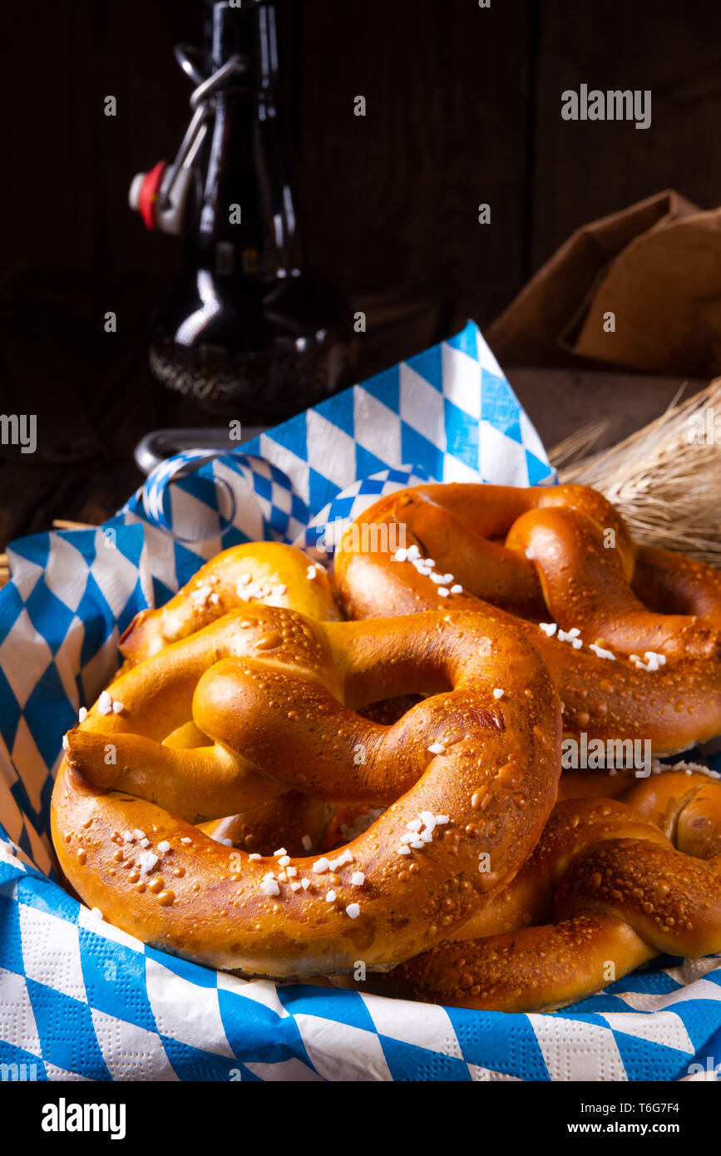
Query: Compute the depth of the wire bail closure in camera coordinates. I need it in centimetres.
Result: about 66 cm
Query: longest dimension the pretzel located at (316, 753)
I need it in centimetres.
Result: about 13 cm
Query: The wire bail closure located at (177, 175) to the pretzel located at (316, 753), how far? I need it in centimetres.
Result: about 33 cm
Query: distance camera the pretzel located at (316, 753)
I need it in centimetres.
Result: about 42 cm
